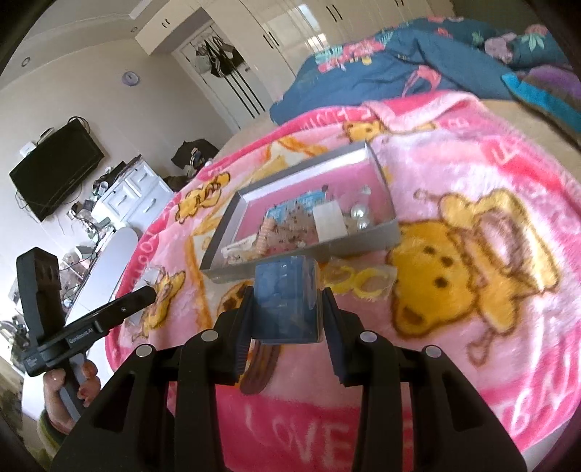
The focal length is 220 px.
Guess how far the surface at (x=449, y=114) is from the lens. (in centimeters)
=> 33.5 cm
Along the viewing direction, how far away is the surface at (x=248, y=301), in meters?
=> 0.106 m
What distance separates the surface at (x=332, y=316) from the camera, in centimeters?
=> 9.0 cm
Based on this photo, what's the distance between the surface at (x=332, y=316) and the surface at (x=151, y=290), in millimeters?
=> 185 mm
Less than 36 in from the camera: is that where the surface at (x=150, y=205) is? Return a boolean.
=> false
